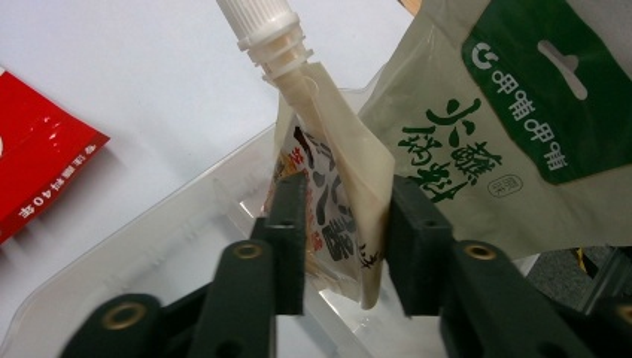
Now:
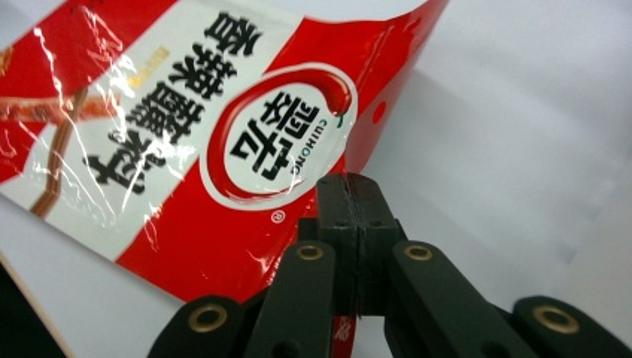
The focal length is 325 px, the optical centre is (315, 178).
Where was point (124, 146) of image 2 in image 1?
out of view
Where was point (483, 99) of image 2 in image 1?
[124, 165]
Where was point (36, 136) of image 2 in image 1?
out of view
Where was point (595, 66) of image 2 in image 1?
[228, 152]
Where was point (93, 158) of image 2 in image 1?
out of view
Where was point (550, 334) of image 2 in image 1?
on the gripper
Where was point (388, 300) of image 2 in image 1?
on the gripper
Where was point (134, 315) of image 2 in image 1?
out of view
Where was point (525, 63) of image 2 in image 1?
[176, 141]
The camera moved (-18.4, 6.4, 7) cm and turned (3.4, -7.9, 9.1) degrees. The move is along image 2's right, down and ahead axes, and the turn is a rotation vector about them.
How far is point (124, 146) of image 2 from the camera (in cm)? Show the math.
Same point in image 1: out of view, so can't triangulate
Depth by eye ≈ 13.8 cm
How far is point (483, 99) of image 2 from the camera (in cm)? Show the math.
Same point in image 1: (124, 165)
Lens distortion: small
Without the rotation = (124, 165) rotated by (-3.4, 7.9, -9.1) degrees = (181, 209)
Shift in x = 181 - 483 = -302 px
Pixels from centre = 181 - 315 = -134 px
Depth = (focal length * move right - pixels from centre * move ahead) / shift = (325 * (-18.4) - (-134) * 7) / (-302) = (-5980 - (-938)) / (-302) = -5042 / (-302) = 16.7 cm
